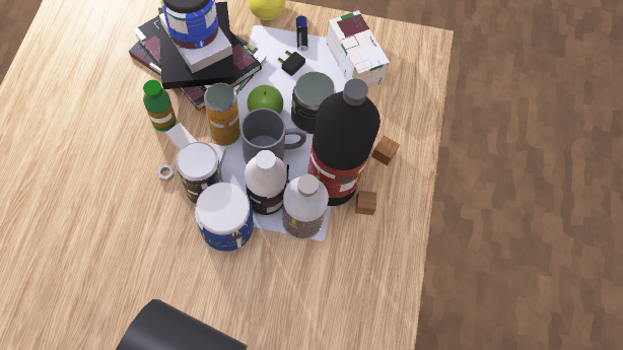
### How far away from the viewer does the plug at (292, 63) sit?
41.9 inches, roughly.

### I want the one farther from the camera, the jar at (224, 216) or the battery at (301, 33).
The battery.

### Which is further into the scene, the spot at (350, 105) or the bottle at (158, 106)?
the bottle at (158, 106)

### From where the camera stands, is the spot at (477, 77) or the spot at (157, 125) closer?
The spot at (157, 125) is nearer the lens.

### What's the distance from my viewpoint to the spot at (238, 150)?
That's 39.7 inches.

### I'd like to know the distance between the jar at (224, 216) and the bottle at (158, 106).
My estimate is 9.2 inches.

